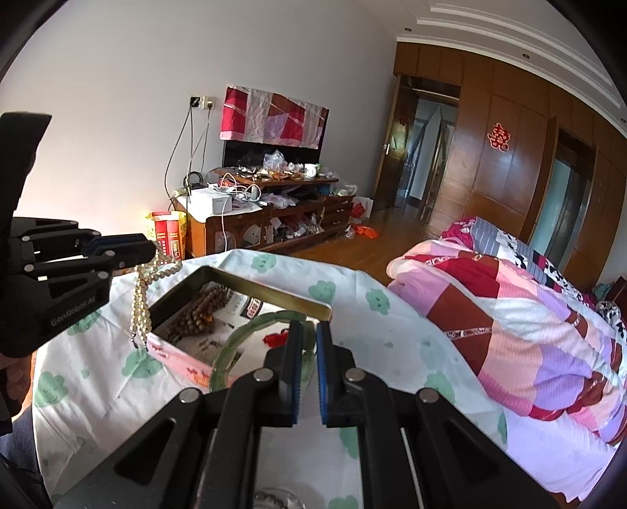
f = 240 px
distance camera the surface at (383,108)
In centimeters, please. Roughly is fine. approximately 246cm
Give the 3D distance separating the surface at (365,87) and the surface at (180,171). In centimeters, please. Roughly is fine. approximately 216cm
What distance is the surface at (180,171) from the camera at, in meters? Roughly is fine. approximately 1.27m
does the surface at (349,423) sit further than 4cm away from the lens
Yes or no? yes
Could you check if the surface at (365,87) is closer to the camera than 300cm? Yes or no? yes
